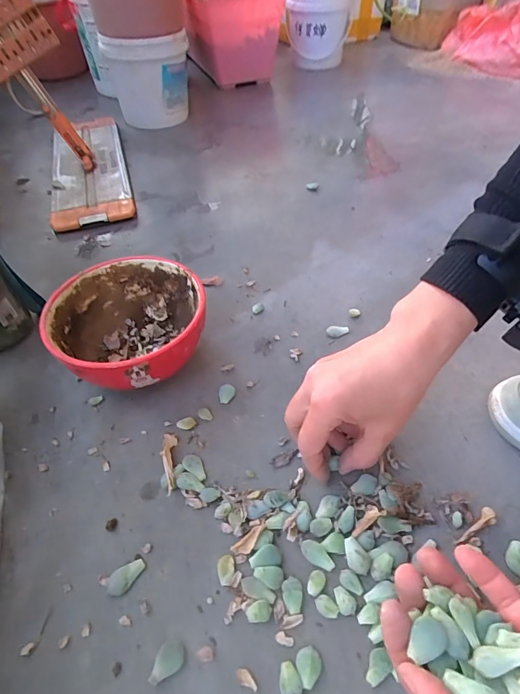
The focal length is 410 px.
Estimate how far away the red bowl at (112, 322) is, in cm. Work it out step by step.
Endpoints: (39, 322), (205, 322)
Physical span ≈ 16.1 cm
Span in pixels = 205 − 39 = 166 px
Depth = focal length × physical span ÷ span in pixels = 410 × 16.1 ÷ 166 = 39.8 cm
